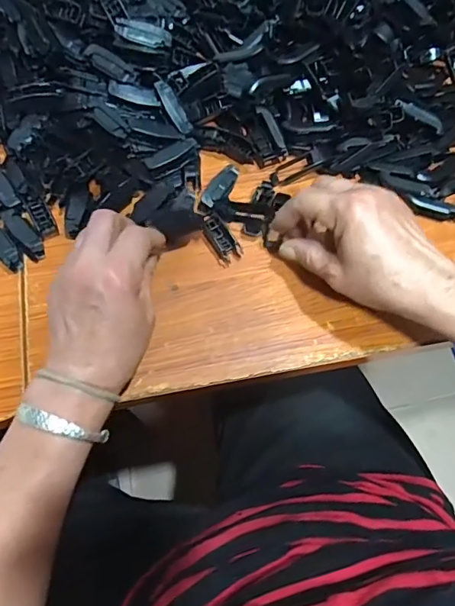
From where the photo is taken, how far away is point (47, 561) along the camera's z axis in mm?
293

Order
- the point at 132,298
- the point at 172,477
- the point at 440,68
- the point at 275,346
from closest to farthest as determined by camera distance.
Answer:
1. the point at 132,298
2. the point at 275,346
3. the point at 440,68
4. the point at 172,477

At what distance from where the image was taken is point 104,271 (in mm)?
304

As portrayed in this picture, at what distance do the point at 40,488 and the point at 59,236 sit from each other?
0.210 m

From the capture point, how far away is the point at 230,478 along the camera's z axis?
1.515 feet

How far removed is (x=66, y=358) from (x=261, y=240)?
19.2 centimetres

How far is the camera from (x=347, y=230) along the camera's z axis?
310 millimetres

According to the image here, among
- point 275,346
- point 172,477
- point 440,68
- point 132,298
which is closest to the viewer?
point 132,298

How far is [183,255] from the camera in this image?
1.325 ft

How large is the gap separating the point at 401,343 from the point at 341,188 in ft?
0.446

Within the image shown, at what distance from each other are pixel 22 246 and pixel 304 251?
0.230 metres

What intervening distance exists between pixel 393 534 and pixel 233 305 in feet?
0.679

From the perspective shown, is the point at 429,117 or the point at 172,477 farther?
the point at 172,477

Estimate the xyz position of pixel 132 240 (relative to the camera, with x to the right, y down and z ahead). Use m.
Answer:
(-0.067, -0.044, 0.326)

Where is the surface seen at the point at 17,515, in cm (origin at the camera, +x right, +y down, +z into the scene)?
(-12.5, 12.7, 27.7)

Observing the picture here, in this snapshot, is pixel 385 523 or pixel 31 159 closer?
pixel 385 523

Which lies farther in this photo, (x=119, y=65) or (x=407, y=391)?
(x=407, y=391)

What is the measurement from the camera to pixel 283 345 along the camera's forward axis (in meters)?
0.373

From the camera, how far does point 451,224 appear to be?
16.53 inches

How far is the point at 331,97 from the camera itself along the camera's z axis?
0.411 meters

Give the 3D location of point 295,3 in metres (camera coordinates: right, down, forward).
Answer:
(0.068, -0.297, 0.460)

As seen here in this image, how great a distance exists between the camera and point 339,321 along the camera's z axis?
0.385 meters

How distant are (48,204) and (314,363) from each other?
26.2cm
